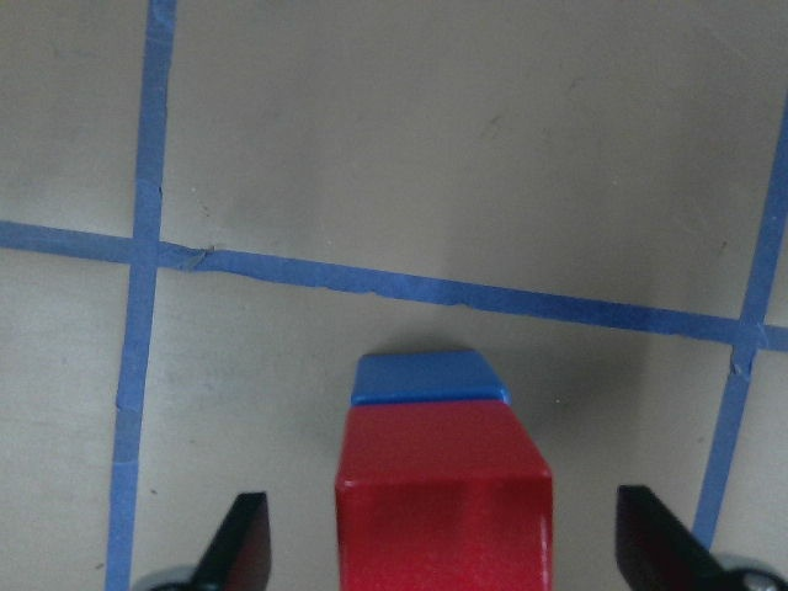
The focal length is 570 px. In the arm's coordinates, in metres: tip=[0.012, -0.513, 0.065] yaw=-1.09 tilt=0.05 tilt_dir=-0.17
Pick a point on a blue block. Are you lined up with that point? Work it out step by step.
Blue block: at (447, 376)
Spot straight below the gripper: (438, 501)
Offset right in the picture ≈ 0.007 m
Offset up in the picture ≈ 0.028 m
Picture right, in the arm's axes = (cos(yaw), sin(yaw)) = (cos(-1.09), sin(-1.09)) = (0.462, -0.887)
Picture up, in the arm's axes = (-sin(yaw), cos(yaw)) = (0.887, 0.462)
Move = offset right × picture right + offset up × picture up = 0.007 × (0.462, -0.887) + 0.028 × (0.887, 0.462) = (0.028, 0.007) m
Goal = tip + move = (0.012, -0.513) + (0.028, 0.007) = (0.040, -0.506) m
Distance to move = √(0.028² + 0.007²) = 0.029 m
Lined up (within 0.02 m)? 0.029 ≥ 0.02, so no
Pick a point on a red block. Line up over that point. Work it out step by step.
Red block: at (445, 483)
Spot straight below the gripper: (438, 501)
Offset right in the picture ≈ -0.001 m
Offset up in the picture ≈ 0.017 m
Picture right, in the arm's axes = (cos(yaw), sin(yaw)) = (cos(-1.09), sin(-1.09)) = (0.462, -0.887)
Picture up, in the arm's axes = (-sin(yaw), cos(yaw)) = (0.887, 0.462)
Move = offset right × picture right + offset up × picture up = -0.001 × (0.462, -0.887) + 0.017 × (0.887, 0.462) = (0.015, 0.009) m
Goal = tip + move = (0.012, -0.513) + (0.015, 0.009) = (0.027, -0.504) m
Distance to move = √(0.015² + 0.009²) = 0.017 m
Lined up before the move (within 0.02 m)? 0.017 < 0.02, so yes
